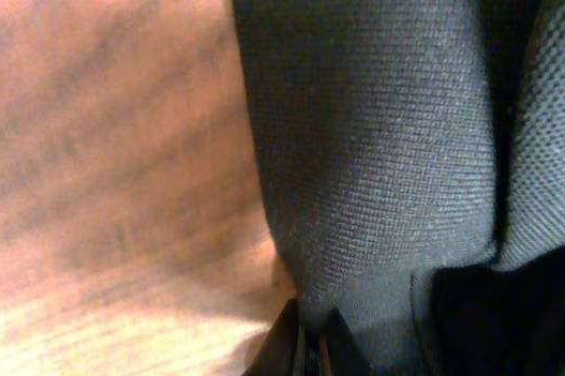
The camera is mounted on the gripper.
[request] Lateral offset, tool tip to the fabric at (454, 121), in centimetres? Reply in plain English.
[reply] My estimate is 3.1 cm to the right.
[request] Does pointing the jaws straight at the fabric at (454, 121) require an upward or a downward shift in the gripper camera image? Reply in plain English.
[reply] Go up.
